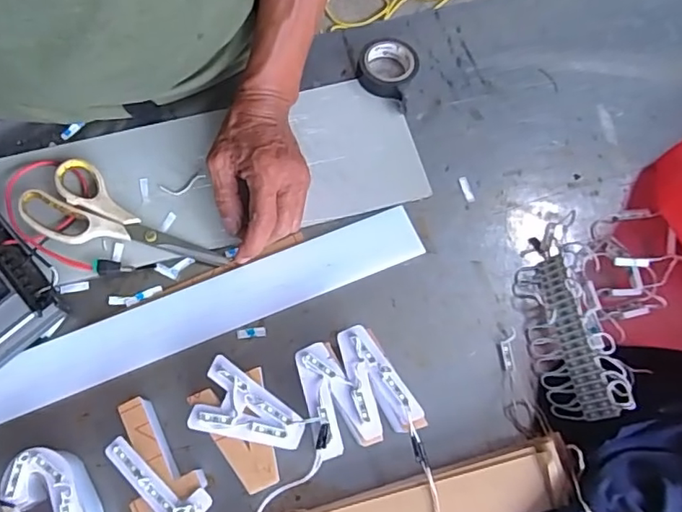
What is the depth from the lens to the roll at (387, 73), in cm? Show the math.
Edges: (356, 69), (418, 69)
Real size across the line of sight ~ 6.2 cm
Size in the image = 418 - 356 = 62 px
Focal length ~ 560 px
Distance = focal length * real size / size in the image = 560 * 6.2 / 62 = 56.0 cm
